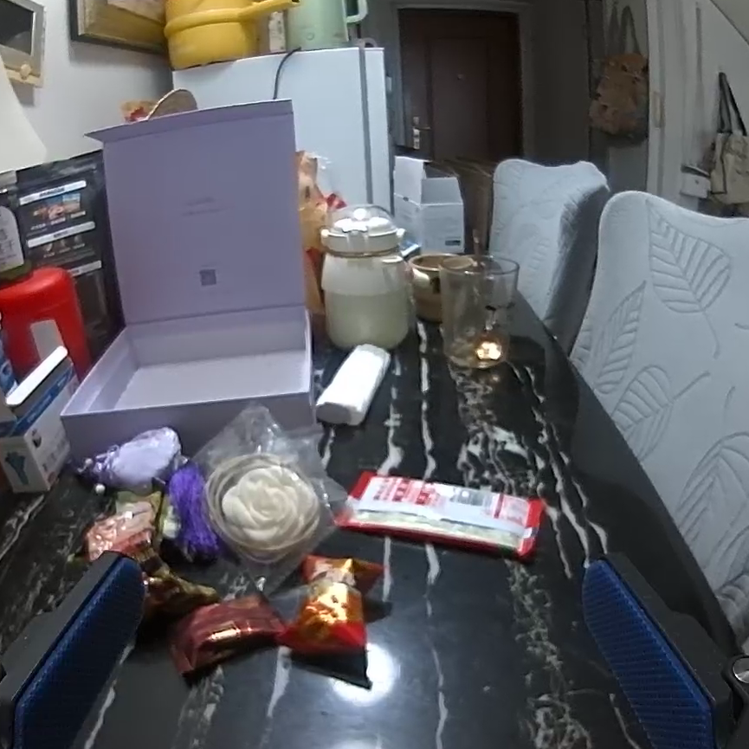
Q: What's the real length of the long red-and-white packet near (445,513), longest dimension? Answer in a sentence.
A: The length of the long red-and-white packet near (445,513) is about 137 millimeters.
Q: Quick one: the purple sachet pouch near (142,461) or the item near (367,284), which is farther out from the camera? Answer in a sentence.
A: Measured from the camera, the farther of the item near (367,284) and the purple sachet pouch near (142,461) is the item near (367,284).
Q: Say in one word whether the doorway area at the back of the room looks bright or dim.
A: Dim
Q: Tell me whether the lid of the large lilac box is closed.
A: No, the lid of the lilac box is standing open.
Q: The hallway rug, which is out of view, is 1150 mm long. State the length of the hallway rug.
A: 1150 mm long
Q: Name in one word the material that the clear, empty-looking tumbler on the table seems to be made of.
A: Glass
